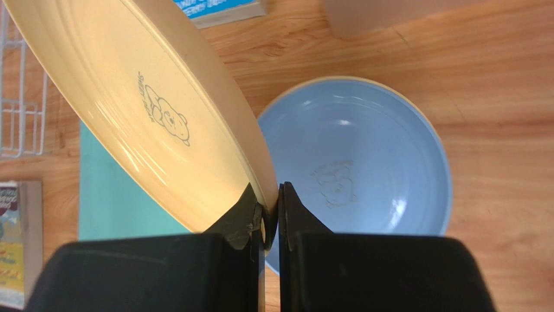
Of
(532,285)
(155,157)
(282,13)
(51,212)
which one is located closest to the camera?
(155,157)

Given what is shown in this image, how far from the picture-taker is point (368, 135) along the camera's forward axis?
0.27 meters

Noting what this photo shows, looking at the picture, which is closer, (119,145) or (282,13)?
(119,145)

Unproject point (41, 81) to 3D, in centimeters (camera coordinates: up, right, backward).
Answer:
(12.2, -38.5, -45.8)

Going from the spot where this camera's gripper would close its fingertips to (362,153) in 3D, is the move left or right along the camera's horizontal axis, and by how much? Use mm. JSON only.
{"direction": "right", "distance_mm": 88}

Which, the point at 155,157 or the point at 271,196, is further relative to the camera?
the point at 155,157

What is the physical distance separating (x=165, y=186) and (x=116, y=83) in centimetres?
7.6

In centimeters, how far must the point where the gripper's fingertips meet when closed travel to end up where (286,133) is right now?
15.2

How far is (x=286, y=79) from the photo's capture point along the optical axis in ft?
1.03

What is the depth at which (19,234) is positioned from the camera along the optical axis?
1.431 feet

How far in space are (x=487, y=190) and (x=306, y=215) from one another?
23.5 centimetres

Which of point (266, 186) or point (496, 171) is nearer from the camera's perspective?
point (266, 186)

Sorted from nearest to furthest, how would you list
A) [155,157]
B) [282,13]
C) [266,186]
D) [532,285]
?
[266,186] < [155,157] < [532,285] < [282,13]

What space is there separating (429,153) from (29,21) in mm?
295

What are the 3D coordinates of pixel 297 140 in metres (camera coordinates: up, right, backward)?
(0.015, 0.025, -0.294)

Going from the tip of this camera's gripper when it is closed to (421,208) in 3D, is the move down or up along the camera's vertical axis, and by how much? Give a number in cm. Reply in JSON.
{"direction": "down", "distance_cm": 3.0}

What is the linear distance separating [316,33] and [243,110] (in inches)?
9.44

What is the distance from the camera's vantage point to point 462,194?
0.25 metres

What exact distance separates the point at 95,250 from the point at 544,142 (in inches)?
12.65

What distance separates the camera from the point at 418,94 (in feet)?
0.88

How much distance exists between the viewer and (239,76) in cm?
33.3

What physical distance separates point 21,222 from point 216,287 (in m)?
0.56

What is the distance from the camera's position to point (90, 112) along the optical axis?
191mm

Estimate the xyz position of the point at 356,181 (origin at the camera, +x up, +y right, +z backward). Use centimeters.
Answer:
(-2.6, 8.1, -27.3)

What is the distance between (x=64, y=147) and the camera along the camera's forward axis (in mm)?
439

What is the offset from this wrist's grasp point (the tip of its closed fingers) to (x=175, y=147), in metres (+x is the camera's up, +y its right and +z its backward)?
(0.022, -0.059, -0.021)

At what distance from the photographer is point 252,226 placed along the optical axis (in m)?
0.09
